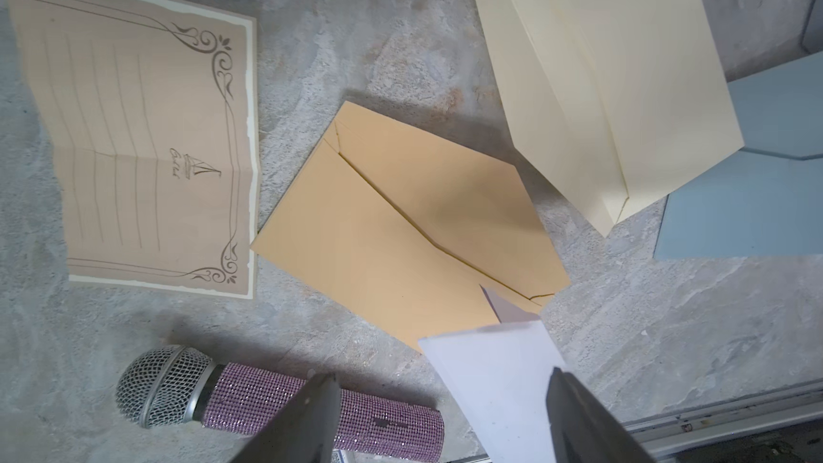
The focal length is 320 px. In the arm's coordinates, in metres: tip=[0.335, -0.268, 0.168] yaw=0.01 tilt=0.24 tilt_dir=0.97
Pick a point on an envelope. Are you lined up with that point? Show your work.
Envelope: pixel (402, 225)
Going straight down, the gripper lands at: (416, 217)
Offset right in the picture: about -0.011 m
Offset up in the picture: about -0.005 m
Picture right, in the arm's axes = (cos(yaw), sin(yaw)) = (cos(0.01), sin(0.01)) = (1.000, 0.010)
Picture up, in the arm's axes = (-sin(yaw), cos(yaw)) = (-0.010, 1.000)
Move = offset right * picture right + offset up * picture up = -0.011 * (1.000, 0.010) + (-0.005) * (-0.010, 1.000) = (-0.011, -0.005) m
New position = tip + move = (0.335, -0.268) + (-0.011, -0.005) = (0.324, -0.273) m
Length of the move = sqrt((-0.011)^2 + (-0.005)^2) = 0.012 m
Lined up (within 0.02 m)? 0.012 < 0.02, so yes
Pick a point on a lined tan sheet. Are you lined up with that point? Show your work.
Lined tan sheet: pixel (138, 67)
Going straight down, the gripper lands at: (416, 217)
Offset right in the picture: about -0.162 m
Offset up in the picture: about 0.097 m
Picture right, in the arm's axes = (cos(yaw), sin(yaw)) = (cos(0.01), sin(0.01)) = (1.000, 0.010)
Picture up, in the arm's axes = (-sin(yaw), cos(yaw)) = (-0.010, 1.000)
Move = offset right * picture right + offset up * picture up = -0.162 * (1.000, 0.010) + 0.097 * (-0.010, 1.000) = (-0.163, 0.095) m
New position = tip + move = (0.335, -0.268) + (-0.163, 0.095) = (0.172, -0.173) m
Length of the move = sqrt((-0.163)^2 + 0.095^2) = 0.189 m
Lined up (within 0.02 m)? 0.189 >= 0.02, so no
